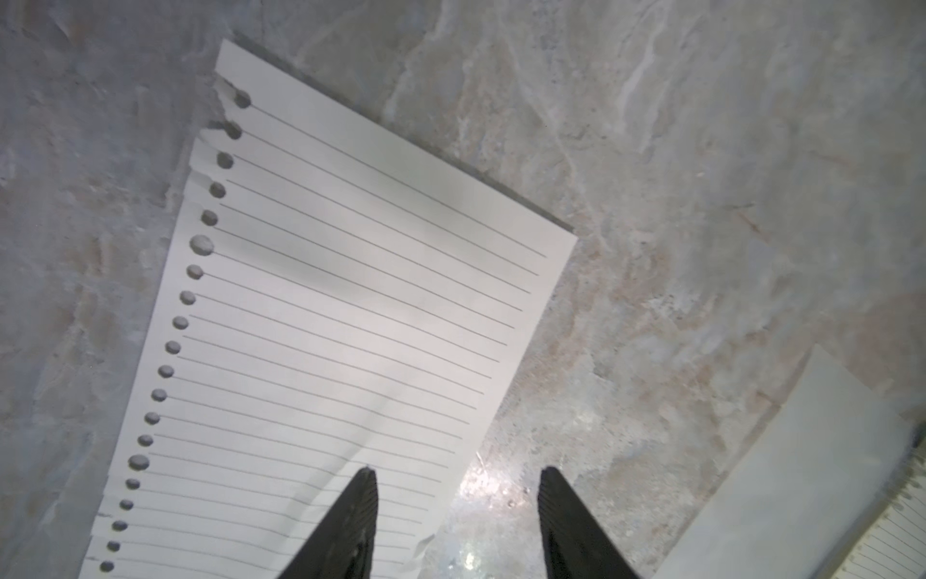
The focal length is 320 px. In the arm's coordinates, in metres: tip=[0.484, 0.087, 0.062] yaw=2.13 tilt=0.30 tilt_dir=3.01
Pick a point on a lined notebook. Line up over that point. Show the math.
Lined notebook: at (358, 282)
Spot straight below the gripper: (434, 379)
Error right in the image ≈ -0.030 m
Error up in the image ≈ 0.045 m
Image right, in the arm's axes = (cos(yaw), sin(yaw)) = (cos(2.13), sin(2.13)) = (-0.531, 0.848)
Image up, in the arm's axes = (-sin(yaw), cos(yaw)) = (-0.848, -0.531)
Move = error right × image right + error up × image up = -0.030 × (-0.531, 0.848) + 0.045 × (-0.848, -0.531) = (-0.022, -0.049) m
Target = tip + move = (0.484, 0.087) + (-0.022, -0.049) = (0.462, 0.038) m
Distance to move = √((-0.022)² + (-0.049)²) = 0.054 m
Lined up already (within 0.02 m)? 0.054 ≥ 0.02, so no
